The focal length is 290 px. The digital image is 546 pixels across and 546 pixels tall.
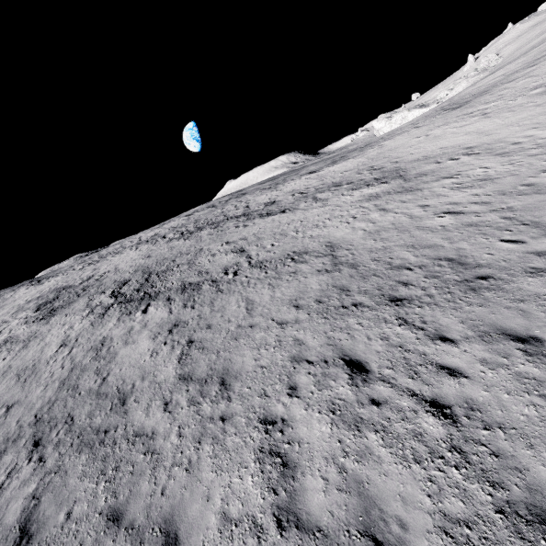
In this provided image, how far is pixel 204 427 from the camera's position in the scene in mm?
8190

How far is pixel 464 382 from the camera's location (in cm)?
687

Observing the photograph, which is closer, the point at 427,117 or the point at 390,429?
the point at 390,429

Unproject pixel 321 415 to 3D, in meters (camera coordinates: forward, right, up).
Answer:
(7.34, 1.21, -3.56)

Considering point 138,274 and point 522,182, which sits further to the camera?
point 138,274

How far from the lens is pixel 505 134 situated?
66.1 ft

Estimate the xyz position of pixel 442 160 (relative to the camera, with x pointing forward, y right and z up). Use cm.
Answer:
(2118, 1223, 812)

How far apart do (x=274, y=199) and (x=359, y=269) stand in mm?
24085

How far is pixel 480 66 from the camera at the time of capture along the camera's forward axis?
68.5 m

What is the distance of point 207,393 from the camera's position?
934 centimetres

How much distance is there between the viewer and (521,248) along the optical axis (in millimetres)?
10190

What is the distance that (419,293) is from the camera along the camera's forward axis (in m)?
10.1

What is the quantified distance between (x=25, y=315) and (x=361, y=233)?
107 feet

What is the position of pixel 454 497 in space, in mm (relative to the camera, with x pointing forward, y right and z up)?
(5148, 3180, -3932)

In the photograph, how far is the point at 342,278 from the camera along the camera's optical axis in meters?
12.7

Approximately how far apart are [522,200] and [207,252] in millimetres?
19954

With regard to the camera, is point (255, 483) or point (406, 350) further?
point (406, 350)

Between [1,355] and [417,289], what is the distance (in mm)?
24850

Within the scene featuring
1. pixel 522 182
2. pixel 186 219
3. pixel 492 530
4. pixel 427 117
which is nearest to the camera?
pixel 492 530

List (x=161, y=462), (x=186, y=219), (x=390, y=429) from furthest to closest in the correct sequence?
(x=186, y=219) → (x=161, y=462) → (x=390, y=429)

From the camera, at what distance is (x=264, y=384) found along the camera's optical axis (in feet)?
29.1

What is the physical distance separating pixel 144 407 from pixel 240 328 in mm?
4292

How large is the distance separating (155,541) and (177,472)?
134 cm
